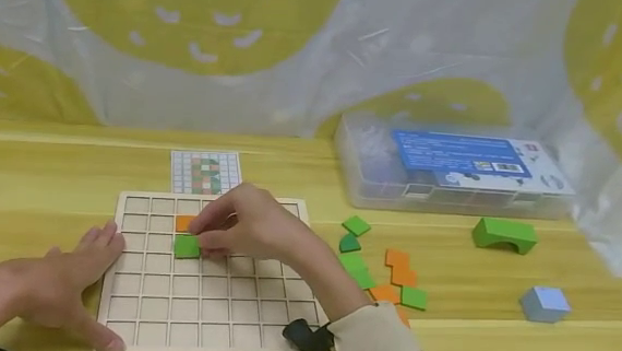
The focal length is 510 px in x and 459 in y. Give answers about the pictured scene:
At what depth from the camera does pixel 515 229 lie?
2.085 feet

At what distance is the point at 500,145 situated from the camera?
753 mm

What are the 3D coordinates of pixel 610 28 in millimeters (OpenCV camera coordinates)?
(353, -194, 685)

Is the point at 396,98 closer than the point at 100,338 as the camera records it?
No

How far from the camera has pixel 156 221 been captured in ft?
1.853

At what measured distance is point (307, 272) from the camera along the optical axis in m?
0.438

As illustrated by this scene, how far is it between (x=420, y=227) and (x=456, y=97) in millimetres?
211

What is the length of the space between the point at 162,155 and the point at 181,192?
81 millimetres

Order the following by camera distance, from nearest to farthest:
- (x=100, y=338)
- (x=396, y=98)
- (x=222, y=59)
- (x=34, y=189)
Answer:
(x=100, y=338) → (x=34, y=189) → (x=222, y=59) → (x=396, y=98)

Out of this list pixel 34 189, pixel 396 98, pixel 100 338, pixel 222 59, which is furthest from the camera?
pixel 396 98

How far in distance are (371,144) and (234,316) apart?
326 millimetres

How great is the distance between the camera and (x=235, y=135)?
0.731 m

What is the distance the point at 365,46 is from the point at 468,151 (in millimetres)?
211

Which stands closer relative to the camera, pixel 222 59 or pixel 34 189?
pixel 34 189

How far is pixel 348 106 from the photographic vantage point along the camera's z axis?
721 millimetres

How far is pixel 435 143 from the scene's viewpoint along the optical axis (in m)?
0.725

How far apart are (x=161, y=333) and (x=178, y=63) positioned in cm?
35.7

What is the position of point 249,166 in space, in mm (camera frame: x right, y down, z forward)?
(-81, -13, 674)

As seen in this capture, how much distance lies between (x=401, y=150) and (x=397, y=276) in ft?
0.621

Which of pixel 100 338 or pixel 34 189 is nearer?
pixel 100 338

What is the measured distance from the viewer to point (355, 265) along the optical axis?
0.591 m

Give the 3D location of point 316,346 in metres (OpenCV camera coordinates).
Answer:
(0.005, 0.172, 0.468)

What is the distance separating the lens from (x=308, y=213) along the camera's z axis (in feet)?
2.063
